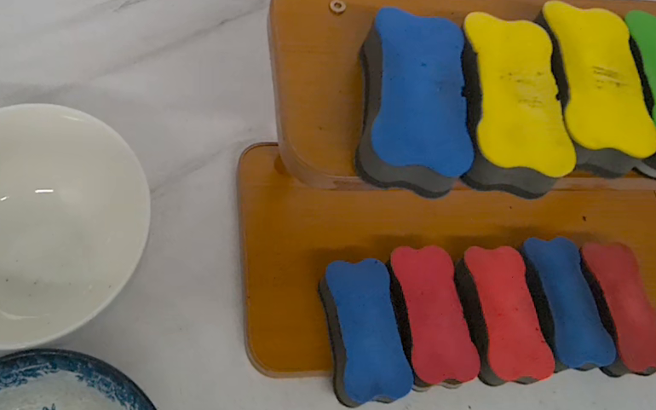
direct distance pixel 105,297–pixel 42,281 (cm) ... 6.3
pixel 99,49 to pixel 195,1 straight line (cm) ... 8.3
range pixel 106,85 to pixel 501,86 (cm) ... 25.3
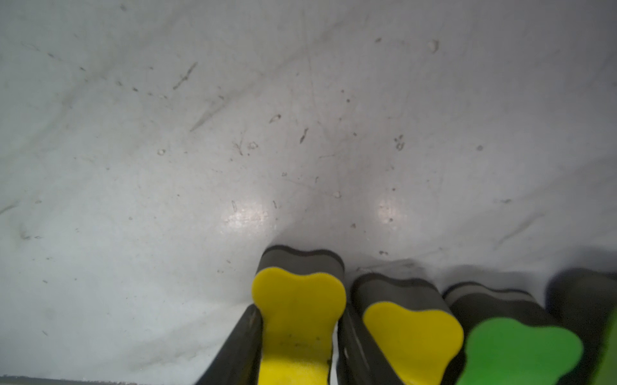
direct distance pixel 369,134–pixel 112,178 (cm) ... 11.4
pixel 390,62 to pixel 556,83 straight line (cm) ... 5.3
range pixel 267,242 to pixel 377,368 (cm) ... 5.9
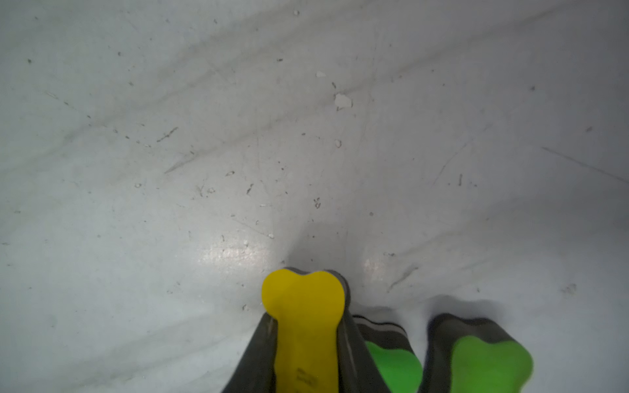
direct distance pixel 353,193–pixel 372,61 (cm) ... 5.8
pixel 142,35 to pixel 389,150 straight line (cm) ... 13.2
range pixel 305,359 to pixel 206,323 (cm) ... 8.2
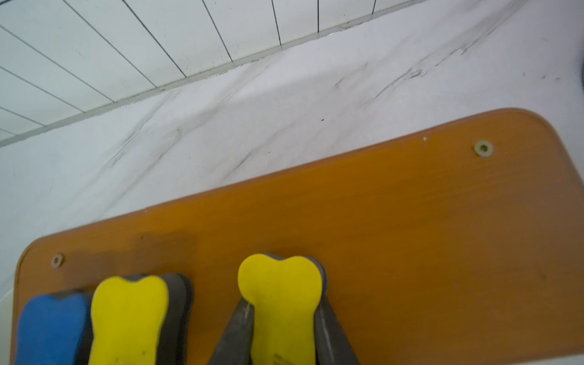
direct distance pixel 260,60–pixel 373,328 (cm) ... 31.9
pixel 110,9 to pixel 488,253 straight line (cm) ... 38.1
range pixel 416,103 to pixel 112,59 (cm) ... 39.7
